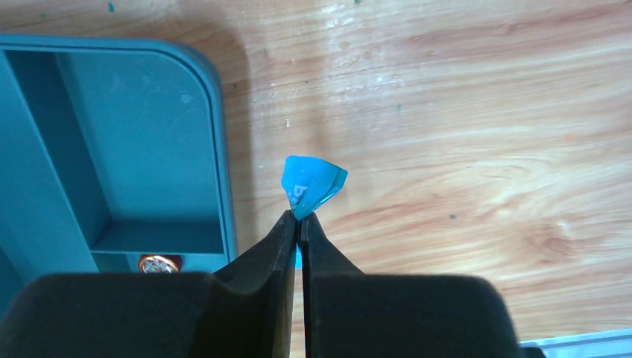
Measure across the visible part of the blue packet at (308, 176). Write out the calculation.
Physical span: about 2.4 cm
Endpoints: (292, 155), (326, 201)
Span in pixels = sqrt((326 - 292)^2 + (201 - 155)^2) = 57 px
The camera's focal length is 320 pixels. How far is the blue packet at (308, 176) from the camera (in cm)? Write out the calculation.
Distance from the camera = focal length * physical span / span in pixels = 320 * 2.4 / 57 = 13.5 cm
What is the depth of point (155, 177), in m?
0.175
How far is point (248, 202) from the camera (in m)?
0.187
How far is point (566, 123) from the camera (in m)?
0.166
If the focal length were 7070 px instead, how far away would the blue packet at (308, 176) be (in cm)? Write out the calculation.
Distance from the camera = focal length * physical span / span in pixels = 7070 * 2.4 / 57 = 297.7 cm
